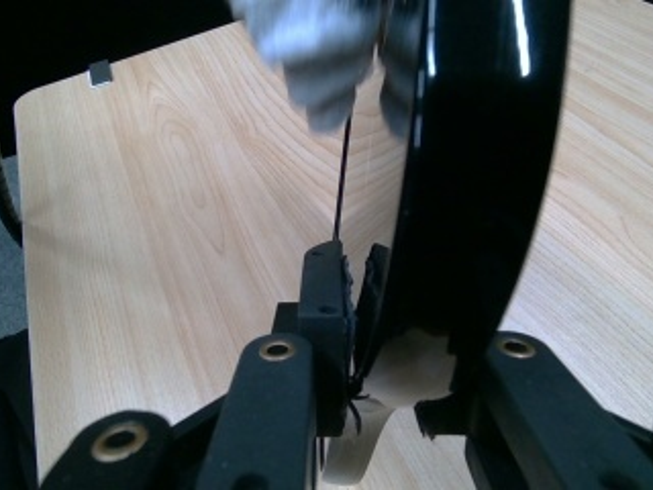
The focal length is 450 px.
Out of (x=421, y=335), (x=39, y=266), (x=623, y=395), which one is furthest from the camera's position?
(x=39, y=266)

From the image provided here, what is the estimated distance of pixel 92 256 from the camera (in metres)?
0.304

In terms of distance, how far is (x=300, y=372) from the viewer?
0.066 metres

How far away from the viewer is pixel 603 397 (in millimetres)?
208

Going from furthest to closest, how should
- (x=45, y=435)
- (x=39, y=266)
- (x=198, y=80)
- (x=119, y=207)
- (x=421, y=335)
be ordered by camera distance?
(x=198, y=80) → (x=119, y=207) → (x=39, y=266) → (x=45, y=435) → (x=421, y=335)

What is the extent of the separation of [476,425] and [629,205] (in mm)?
270

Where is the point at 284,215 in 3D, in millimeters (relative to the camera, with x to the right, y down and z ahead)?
(-29, -20, 307)

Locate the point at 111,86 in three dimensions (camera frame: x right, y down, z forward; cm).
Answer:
(-21.5, -15.8, 44.5)

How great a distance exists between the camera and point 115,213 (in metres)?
0.328

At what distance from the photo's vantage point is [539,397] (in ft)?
0.196

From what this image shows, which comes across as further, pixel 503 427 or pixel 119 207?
pixel 119 207

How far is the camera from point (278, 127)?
1.216ft

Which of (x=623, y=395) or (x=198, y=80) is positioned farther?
(x=198, y=80)

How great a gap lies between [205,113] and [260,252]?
0.176 meters

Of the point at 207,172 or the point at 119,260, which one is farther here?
the point at 207,172

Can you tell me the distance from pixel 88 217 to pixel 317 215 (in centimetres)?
17.0

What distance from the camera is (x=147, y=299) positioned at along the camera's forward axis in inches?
10.87

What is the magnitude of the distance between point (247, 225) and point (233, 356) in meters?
0.096

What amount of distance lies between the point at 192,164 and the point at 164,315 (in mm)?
138

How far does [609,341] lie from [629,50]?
29.9 cm

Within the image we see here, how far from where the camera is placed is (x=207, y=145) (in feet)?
1.200

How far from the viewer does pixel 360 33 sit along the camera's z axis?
100 millimetres

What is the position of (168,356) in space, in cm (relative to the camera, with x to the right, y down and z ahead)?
(-8.9, 6.2, 24.9)
